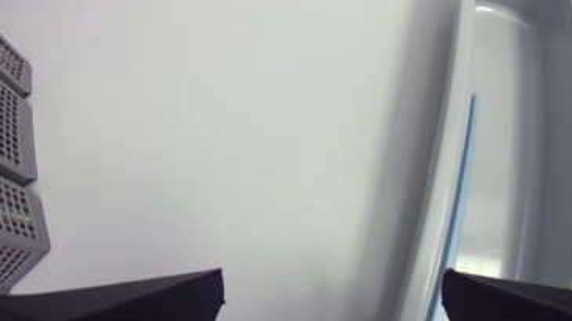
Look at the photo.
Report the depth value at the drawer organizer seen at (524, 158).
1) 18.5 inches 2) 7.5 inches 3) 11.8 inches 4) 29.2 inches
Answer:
2) 7.5 inches
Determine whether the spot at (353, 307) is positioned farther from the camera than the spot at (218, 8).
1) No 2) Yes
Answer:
1) No
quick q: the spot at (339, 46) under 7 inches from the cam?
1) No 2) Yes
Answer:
1) No
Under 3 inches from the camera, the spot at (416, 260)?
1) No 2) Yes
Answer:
1) No
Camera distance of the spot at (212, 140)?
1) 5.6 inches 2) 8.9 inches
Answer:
2) 8.9 inches
